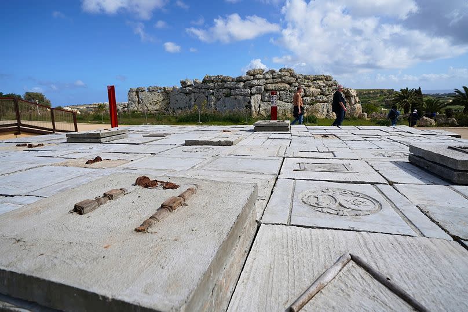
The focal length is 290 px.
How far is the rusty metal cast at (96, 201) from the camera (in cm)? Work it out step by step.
Opposite edges: (70, 212), (127, 190)
Real size ≈ 40.5 cm
Size in the image = √((127 - 70)² + (212 - 190)²) = 61 px
Distance from the camera = focal length × real size / size in the image = 290 × 40.5 / 61 = 192.5 cm
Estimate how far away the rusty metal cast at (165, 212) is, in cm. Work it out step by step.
Opposite edges: (134, 231), (196, 188)
Real size ≈ 47.8 cm
Size in the image = √((196 - 134)² + (231 - 188)²) = 75 px
Distance from the camera = focal length × real size / size in the image = 290 × 47.8 / 75 = 184.8 cm
